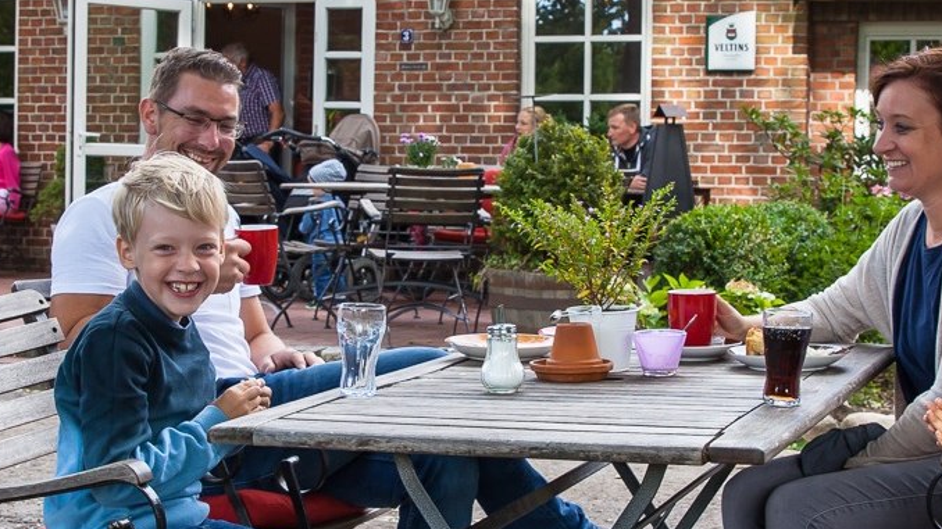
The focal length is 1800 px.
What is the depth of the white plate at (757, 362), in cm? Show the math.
Endpoints: (726, 353), (846, 354)
Physical size ≈ 28.1 cm
Size in pixels = √((846 − 726)² + (354 − 353)²) = 120 px
Depth = focal length × physical size ÷ size in pixels = 1800 × 28.1 ÷ 120 = 421.5 cm
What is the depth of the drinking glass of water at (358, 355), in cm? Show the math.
Endpoints: (361, 302), (361, 397)
Physical size ≈ 19.9 cm
Size in pixels = 397 − 302 = 95 px
Depth = focal length × physical size ÷ size in pixels = 1800 × 19.9 ÷ 95 = 377.1 cm
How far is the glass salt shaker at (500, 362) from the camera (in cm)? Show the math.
Endpoints: (502, 323), (502, 393)
Physical size ≈ 14.6 cm
Size in pixels = 393 − 323 = 70 px
Depth = focal length × physical size ÷ size in pixels = 1800 × 14.6 ÷ 70 = 375.4 cm
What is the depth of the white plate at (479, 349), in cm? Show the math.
Endpoints: (446, 345), (550, 348)
Physical size ≈ 25.1 cm
Size in pixels = √((550 − 446)² + (348 − 345)²) = 104 px
Depth = focal length × physical size ÷ size in pixels = 1800 × 25.1 ÷ 104 = 434.4 cm
